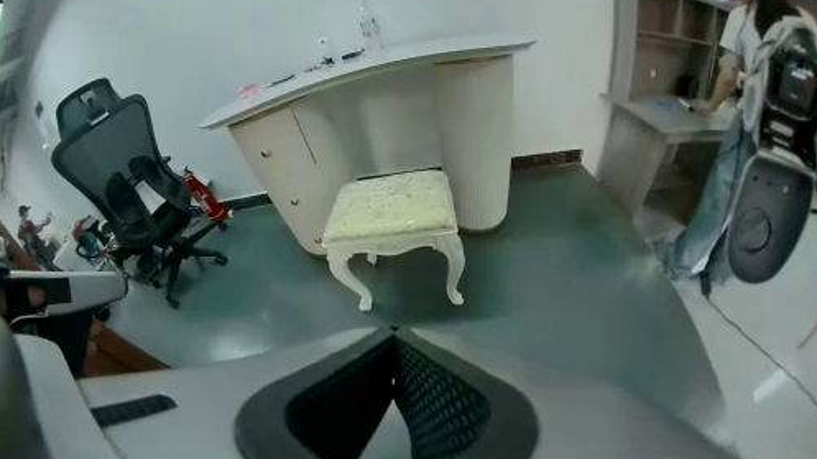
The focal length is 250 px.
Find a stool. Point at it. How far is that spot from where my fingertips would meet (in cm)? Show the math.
Where the fingertips would meet: at (377, 323), depth ~ 10.7 cm
Stool: at (388, 214), depth ~ 66.0 cm
Ahead = object depth - fingertip depth = 66.0 - 10.7 = 55.3 cm
Right of the fingertips ~ -0.4 cm
Down from the fingertips ~ -3.1 cm
Distance = sqrt(ahead**2 + right**2 + down**2) = sqrt(55.3**2 + (-0.4)**2 + (-3.1)**2) = 55.4 cm
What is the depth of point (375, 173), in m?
1.520
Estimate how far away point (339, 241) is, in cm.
65.9
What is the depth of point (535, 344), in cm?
70.9
